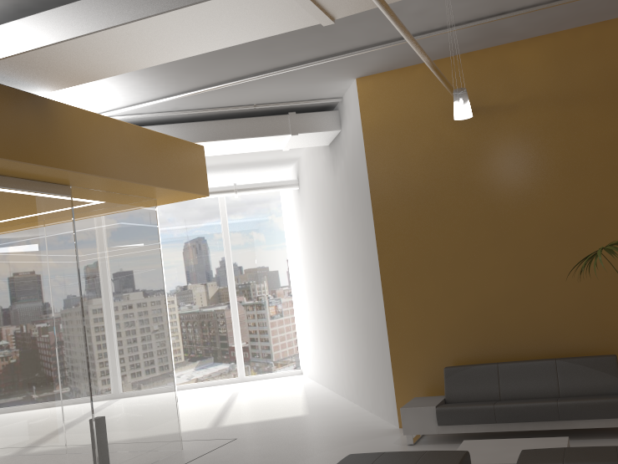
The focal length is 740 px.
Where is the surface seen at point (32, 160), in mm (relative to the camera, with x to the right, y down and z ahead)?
(-2584, -670, 6846)

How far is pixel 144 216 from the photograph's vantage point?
9.40 metres

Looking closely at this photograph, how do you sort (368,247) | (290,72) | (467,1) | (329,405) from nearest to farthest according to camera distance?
(467,1) → (290,72) → (368,247) → (329,405)

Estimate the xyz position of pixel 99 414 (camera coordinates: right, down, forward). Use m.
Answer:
(-2.29, 1.99, 7.97)

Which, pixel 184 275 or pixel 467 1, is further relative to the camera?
pixel 184 275

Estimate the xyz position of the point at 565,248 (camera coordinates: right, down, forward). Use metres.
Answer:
(2.97, 0.20, 8.70)

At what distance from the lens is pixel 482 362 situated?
29.4ft

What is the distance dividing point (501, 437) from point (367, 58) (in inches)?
181

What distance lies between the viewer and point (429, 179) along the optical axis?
9296 mm

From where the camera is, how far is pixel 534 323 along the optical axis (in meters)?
8.78

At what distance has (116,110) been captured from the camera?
9.65 meters

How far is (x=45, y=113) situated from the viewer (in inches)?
280

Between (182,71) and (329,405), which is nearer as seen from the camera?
(182,71)

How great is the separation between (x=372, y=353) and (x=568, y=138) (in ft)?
12.5

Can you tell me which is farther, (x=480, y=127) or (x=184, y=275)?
(x=184, y=275)

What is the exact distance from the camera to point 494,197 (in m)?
9.01

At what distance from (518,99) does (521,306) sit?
2450mm

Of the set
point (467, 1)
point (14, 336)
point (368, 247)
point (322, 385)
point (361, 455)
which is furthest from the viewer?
point (322, 385)

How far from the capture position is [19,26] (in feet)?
20.1

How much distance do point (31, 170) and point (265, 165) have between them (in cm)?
815

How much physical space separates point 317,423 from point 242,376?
6881 mm

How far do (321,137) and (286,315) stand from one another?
707cm

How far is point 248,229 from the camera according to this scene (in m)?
17.4
